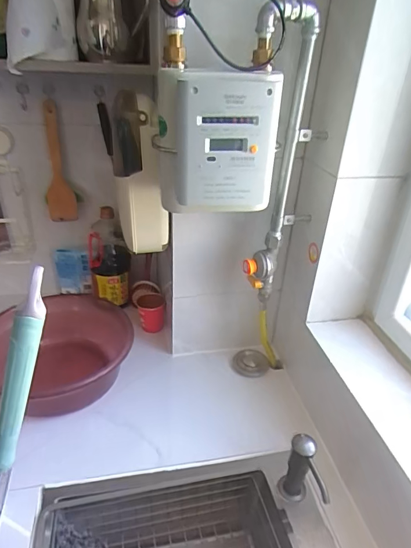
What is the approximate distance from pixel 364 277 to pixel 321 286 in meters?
0.093

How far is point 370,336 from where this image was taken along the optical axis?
0.797 m

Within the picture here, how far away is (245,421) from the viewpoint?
36.40 inches

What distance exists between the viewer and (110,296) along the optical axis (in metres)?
1.084

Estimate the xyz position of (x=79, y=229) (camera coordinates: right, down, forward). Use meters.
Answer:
(-0.348, -0.122, 1.090)

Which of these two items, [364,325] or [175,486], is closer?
[175,486]

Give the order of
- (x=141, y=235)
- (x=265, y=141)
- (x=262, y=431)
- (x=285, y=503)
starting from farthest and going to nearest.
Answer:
(x=262, y=431)
(x=141, y=235)
(x=285, y=503)
(x=265, y=141)

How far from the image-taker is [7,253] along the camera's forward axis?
107.4cm

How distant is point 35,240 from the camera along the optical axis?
1.107 metres

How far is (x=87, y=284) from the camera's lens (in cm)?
114.4

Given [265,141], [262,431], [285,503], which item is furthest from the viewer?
[262,431]

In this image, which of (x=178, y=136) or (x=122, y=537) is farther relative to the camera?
(x=122, y=537)

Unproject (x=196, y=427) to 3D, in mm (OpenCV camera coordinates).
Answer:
(-21, 363, 935)

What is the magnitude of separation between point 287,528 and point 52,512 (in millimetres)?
373

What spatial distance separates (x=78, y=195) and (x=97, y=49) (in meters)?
0.355

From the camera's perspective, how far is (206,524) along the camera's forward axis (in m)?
0.720

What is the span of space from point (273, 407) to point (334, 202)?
1.605 feet

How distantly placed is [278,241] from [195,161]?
27.1cm

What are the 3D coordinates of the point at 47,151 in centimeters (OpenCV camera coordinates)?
(-41.0, -31.7, 102.5)

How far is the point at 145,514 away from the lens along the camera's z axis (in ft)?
2.251

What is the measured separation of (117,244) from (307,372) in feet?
1.974

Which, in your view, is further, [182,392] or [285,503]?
[182,392]

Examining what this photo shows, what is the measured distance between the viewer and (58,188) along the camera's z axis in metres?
1.070
